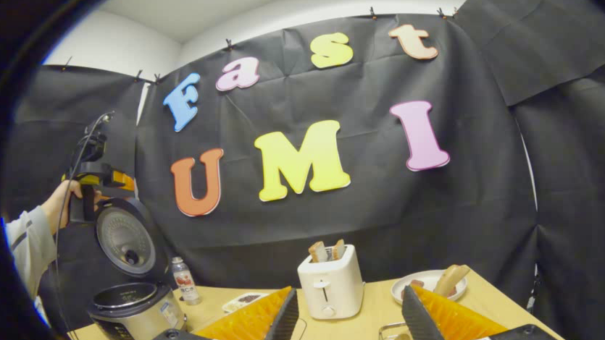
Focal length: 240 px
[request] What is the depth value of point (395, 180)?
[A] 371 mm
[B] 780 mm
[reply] [B]
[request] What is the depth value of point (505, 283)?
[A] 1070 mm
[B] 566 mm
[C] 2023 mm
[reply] [B]
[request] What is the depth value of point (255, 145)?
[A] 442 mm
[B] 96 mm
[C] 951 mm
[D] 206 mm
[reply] [C]
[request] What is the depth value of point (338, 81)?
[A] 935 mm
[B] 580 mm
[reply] [A]
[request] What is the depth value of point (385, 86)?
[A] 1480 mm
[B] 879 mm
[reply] [B]
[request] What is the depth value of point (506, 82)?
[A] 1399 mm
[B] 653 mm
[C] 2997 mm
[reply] [B]
